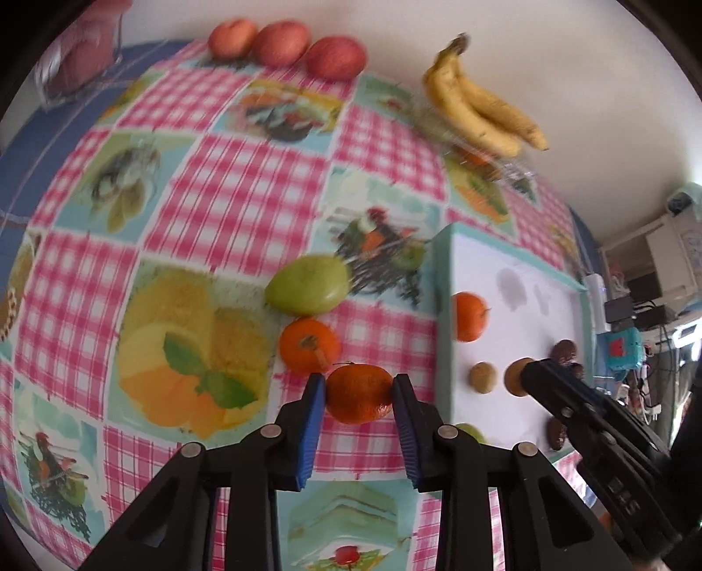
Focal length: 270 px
Length of the straight line joining the point at (x=313, y=536) and the tangerine seen at (x=358, y=400)? Approx. 12.6cm
